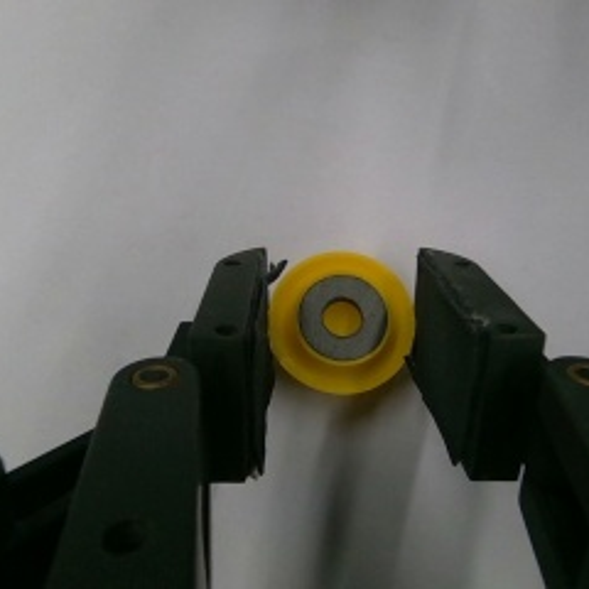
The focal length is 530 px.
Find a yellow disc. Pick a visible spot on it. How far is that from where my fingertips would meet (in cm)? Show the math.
Where the fingertips would meet: at (355, 325), depth ≈ 11.2 cm
Yellow disc: at (339, 376), depth ≈ 9.1 cm
Ahead = object depth − fingertip depth = 9.1 − 11.2 = -2.1 cm
Right of the fingertips ≈ -0.5 cm
Down from the fingertips ≈ 0.8 cm
Distance = √(ahead² + right² + down²) = √((-2.1)² + (-0.5)² + 0.8²) = 2.3 cm
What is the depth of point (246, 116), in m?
0.14
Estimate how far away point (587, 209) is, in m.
0.13
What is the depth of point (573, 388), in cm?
6.8
